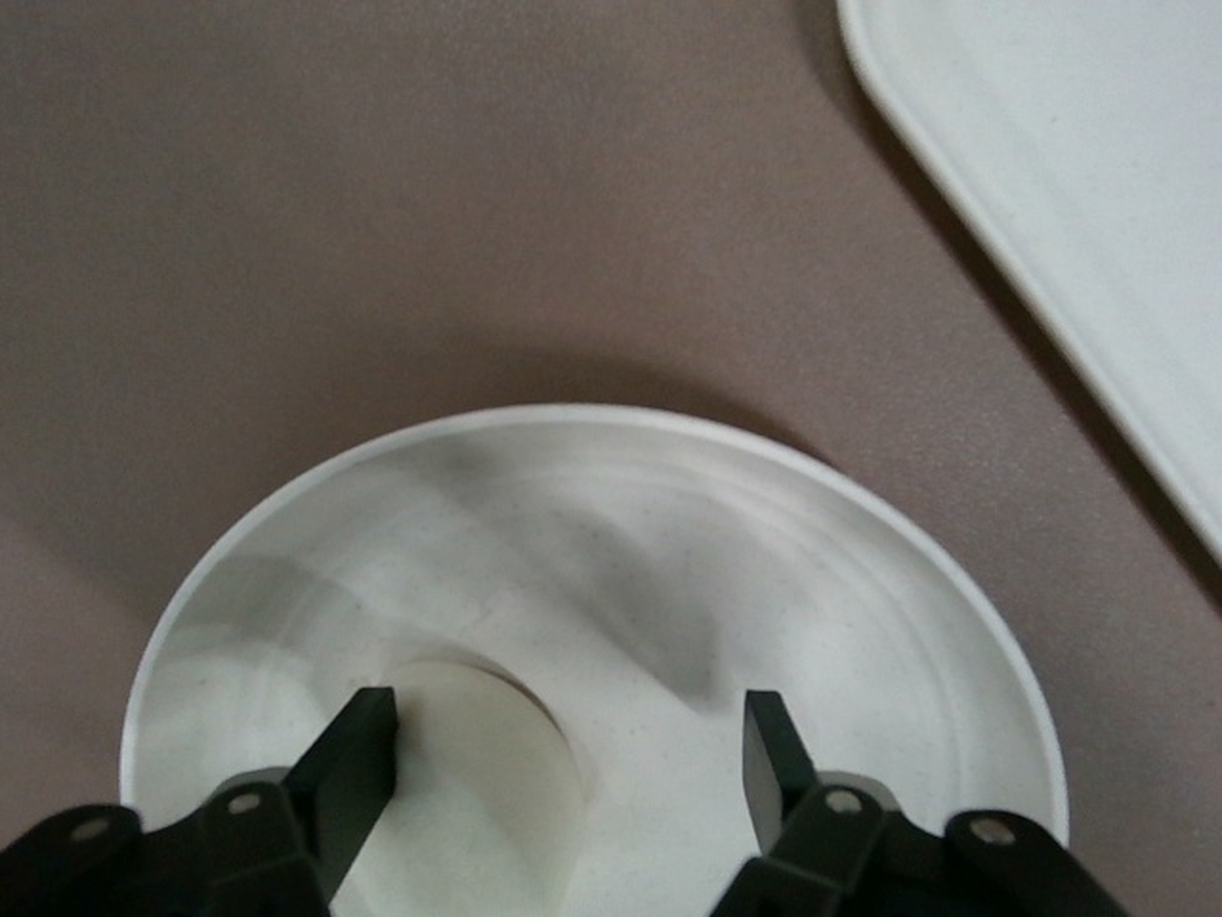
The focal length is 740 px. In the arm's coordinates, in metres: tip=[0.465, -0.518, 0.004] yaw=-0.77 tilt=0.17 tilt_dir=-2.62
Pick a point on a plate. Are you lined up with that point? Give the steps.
Plate: at (613, 574)
Spot straight below the gripper: (572, 734)
Gap right in the image ≈ 0.011 m
Gap up in the image ≈ 0.039 m
Image right, in the arm's axes = (cos(yaw), sin(yaw)) = (cos(-0.77), sin(-0.77)) = (0.718, -0.696)
Image up, in the arm's axes = (-sin(yaw), cos(yaw)) = (0.696, 0.718)
Move = gap right × image right + gap up × image up = 0.011 × (0.718, -0.696) + 0.039 × (0.696, 0.718) = (0.035, 0.020) m
Target = tip + move = (0.465, -0.518) + (0.035, 0.020) = (0.500, -0.498) m
Distance to move = √(0.035² + 0.020²) = 0.040 m
Lined up (within 0.02 m)? 0.040 ≥ 0.02, so no
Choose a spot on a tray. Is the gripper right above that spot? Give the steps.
Tray: at (1070, 191)
Spot straight below the gripper: (572, 734)
Gap right in the image ≈ 0.095 m
Gap up in the image ≈ 0.115 m
Image right, in the arm's axes = (cos(yaw), sin(yaw)) = (cos(-0.77), sin(-0.77)) = (0.718, -0.696)
Image up, in the arm's axes = (-sin(yaw), cos(yaw)) = (0.696, 0.718)
Move = gap right × image right + gap up × image up = 0.095 × (0.718, -0.696) + 0.115 × (0.696, 0.718) = (0.148, 0.016) m
Target = tip + move = (0.465, -0.518) + (0.148, 0.016) = (0.613, -0.502) m
Distance to move = √(0.148² + 0.016²) = 0.149 m
Lined up (within 0.02 m)? 0.149 ≥ 0.02, so no
